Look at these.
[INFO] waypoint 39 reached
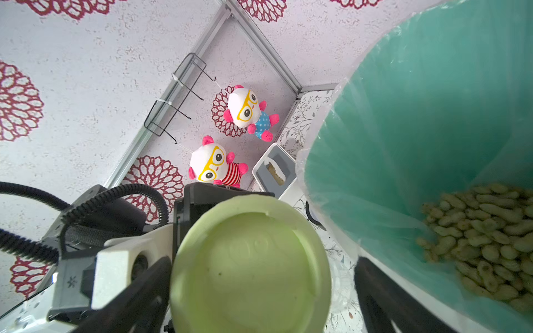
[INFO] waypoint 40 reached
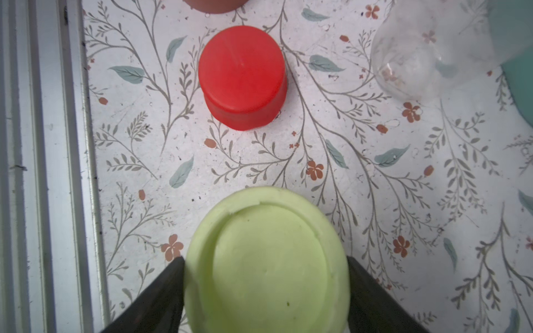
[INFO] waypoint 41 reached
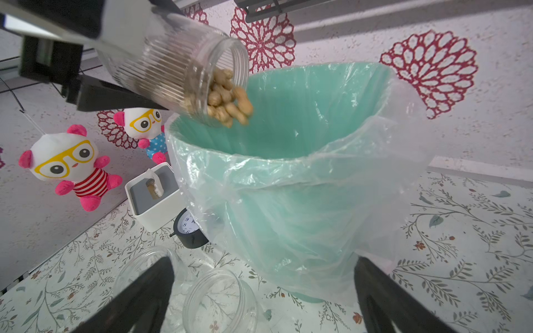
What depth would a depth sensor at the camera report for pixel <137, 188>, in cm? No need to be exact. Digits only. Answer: 52
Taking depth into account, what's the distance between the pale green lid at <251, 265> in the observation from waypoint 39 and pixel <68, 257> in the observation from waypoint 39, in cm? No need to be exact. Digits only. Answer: 12
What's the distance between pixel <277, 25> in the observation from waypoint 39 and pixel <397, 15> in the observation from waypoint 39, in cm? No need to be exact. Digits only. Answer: 33
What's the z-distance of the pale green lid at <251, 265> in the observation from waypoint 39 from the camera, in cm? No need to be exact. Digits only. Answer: 9
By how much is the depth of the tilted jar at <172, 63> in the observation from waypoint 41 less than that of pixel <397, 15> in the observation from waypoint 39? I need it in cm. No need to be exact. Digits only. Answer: 23
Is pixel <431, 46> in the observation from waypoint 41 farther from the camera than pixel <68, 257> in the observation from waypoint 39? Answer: yes
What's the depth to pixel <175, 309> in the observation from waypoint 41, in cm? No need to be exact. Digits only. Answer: 31
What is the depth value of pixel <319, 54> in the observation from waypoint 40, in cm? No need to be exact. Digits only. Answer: 17
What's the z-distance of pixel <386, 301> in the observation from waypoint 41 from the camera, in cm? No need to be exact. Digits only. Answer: 7
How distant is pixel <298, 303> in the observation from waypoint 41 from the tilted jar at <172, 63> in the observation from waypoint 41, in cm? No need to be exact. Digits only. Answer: 33
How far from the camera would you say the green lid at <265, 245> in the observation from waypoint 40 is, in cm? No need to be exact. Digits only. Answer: 9
